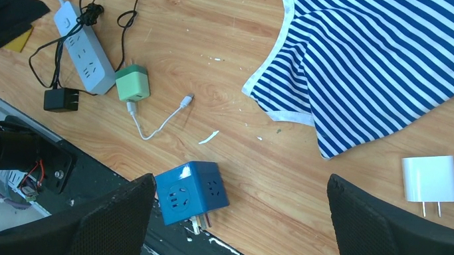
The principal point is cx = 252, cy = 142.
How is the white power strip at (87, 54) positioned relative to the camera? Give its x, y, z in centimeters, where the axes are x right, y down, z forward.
-25.3, -13.6, 43.6

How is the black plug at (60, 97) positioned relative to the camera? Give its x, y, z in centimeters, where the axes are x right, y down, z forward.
-31.0, -7.2, 45.8

